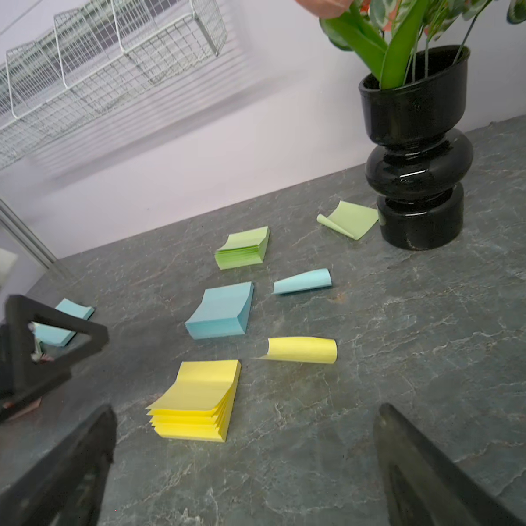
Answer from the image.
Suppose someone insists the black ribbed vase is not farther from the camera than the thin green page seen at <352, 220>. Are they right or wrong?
Right.
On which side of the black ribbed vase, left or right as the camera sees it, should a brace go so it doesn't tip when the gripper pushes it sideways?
Right.
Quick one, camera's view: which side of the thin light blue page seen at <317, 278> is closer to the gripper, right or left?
Left.
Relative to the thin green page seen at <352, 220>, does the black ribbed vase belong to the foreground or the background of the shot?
The foreground.
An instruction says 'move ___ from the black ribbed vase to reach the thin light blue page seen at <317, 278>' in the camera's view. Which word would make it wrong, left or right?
Right.
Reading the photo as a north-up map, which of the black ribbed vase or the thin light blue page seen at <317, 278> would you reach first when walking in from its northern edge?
The black ribbed vase.
